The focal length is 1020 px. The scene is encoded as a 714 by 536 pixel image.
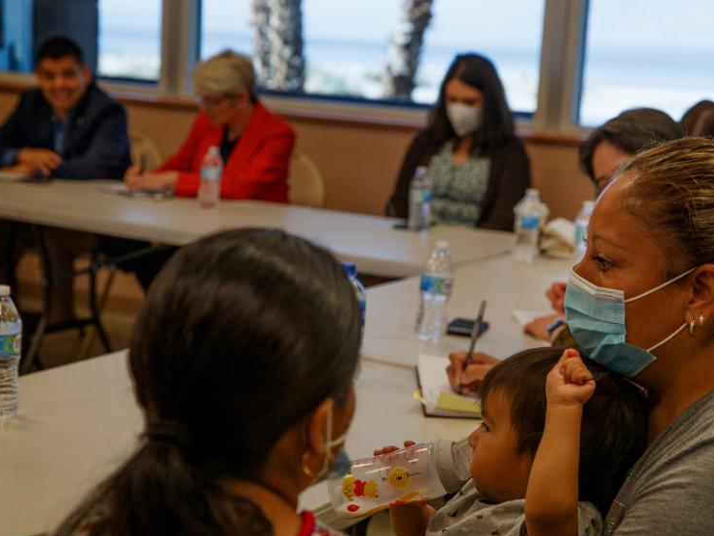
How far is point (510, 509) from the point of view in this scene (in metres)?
1.43

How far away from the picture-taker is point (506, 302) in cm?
298

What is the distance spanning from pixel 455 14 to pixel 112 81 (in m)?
2.23

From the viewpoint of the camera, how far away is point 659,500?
1190 millimetres

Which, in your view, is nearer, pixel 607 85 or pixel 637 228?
pixel 637 228

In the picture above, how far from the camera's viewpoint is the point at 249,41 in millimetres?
5828

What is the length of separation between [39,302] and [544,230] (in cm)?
321

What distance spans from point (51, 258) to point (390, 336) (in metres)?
2.37

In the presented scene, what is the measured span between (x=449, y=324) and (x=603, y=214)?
4.16 feet

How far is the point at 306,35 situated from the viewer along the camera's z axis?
5.67m

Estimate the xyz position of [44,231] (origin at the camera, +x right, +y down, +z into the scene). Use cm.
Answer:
(-136, -16, 445)

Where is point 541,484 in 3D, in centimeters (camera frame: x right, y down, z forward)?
(23, 27, 126)

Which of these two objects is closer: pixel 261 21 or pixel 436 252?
pixel 436 252

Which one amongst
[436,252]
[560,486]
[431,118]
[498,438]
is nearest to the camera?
[560,486]

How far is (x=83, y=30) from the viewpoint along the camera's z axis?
626 cm

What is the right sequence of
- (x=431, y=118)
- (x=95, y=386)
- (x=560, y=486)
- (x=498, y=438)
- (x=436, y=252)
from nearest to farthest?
(x=560, y=486) < (x=498, y=438) < (x=95, y=386) < (x=436, y=252) < (x=431, y=118)

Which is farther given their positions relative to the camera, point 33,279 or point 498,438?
point 33,279

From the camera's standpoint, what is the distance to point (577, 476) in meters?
1.28

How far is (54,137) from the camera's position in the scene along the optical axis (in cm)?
506

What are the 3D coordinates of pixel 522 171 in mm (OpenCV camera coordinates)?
(733, -428, 4493)

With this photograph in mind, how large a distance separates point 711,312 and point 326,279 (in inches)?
24.3

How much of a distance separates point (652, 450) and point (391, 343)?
1.21m

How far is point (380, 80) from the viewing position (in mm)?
5528
